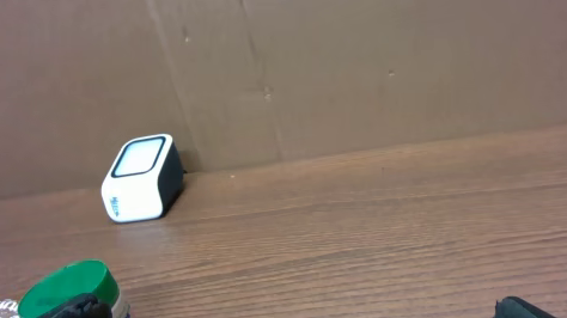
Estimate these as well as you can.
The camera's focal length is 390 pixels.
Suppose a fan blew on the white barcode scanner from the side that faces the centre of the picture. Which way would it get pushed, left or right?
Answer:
Left.
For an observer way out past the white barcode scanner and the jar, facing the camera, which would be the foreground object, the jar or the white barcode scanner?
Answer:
The white barcode scanner.
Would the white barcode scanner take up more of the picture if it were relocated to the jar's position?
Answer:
Yes.
